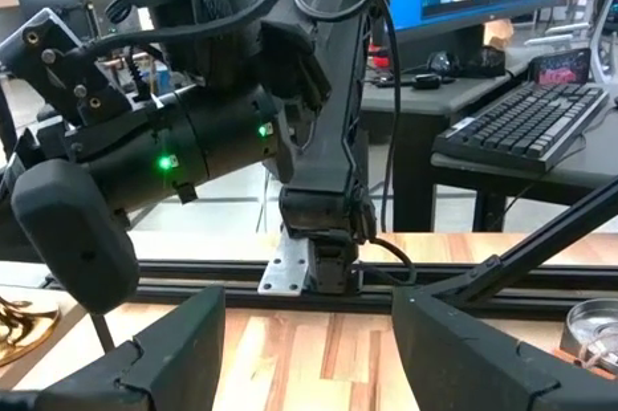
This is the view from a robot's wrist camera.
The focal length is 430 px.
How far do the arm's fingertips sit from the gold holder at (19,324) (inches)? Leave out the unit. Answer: 8.7
